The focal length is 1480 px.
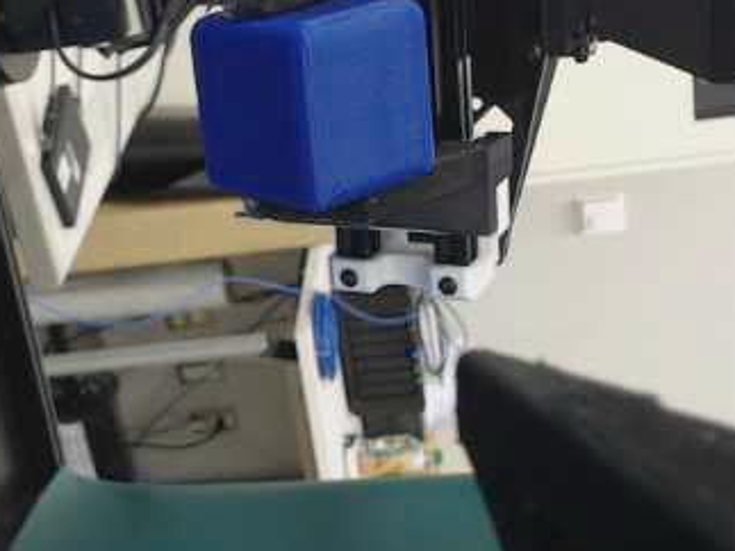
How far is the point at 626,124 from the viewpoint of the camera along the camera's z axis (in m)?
2.970

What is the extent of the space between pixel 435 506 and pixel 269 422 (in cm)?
236.8

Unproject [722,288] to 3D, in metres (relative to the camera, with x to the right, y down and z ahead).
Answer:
(0.710, 0.026, 3.034)

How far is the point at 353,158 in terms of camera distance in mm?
325

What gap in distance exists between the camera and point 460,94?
1.294 feet

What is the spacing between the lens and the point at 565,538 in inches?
5.20

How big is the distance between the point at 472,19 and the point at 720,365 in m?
2.752

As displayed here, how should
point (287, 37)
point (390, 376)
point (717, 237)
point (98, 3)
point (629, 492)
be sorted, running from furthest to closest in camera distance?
point (717, 237)
point (390, 376)
point (98, 3)
point (287, 37)
point (629, 492)

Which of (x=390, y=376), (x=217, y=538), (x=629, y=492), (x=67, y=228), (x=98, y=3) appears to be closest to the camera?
(x=629, y=492)

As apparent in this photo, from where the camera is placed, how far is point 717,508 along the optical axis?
99 mm

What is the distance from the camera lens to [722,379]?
10.037ft

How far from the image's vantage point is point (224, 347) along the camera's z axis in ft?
8.349

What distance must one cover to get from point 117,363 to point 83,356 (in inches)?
2.34

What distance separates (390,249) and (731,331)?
107.27 inches

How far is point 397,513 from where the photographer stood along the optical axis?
3.163 feet

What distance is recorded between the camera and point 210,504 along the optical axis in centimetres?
98.9

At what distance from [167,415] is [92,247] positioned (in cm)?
78.9

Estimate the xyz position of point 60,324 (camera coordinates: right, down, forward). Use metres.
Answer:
(-0.605, 0.096, 2.882)

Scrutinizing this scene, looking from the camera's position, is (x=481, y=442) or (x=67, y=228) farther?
(x=67, y=228)

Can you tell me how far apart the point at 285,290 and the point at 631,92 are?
81.9 centimetres

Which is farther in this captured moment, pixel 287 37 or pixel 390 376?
pixel 390 376

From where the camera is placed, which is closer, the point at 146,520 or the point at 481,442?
the point at 481,442

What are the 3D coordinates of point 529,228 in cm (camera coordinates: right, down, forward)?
(32.5, -9.4, 302.7)
